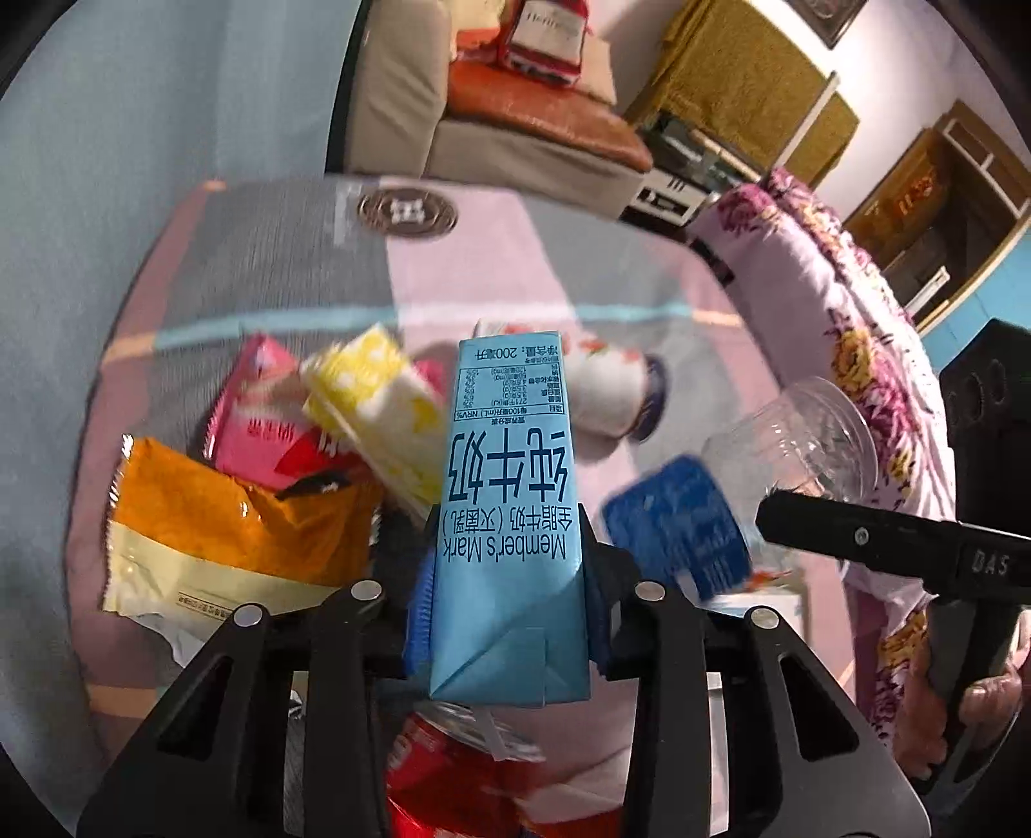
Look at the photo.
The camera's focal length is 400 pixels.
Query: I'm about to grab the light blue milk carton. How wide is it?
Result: 37 mm
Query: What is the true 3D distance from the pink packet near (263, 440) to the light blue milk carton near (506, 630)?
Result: 127 mm
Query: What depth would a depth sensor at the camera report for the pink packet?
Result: 146 mm
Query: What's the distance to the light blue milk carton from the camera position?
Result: 84 mm
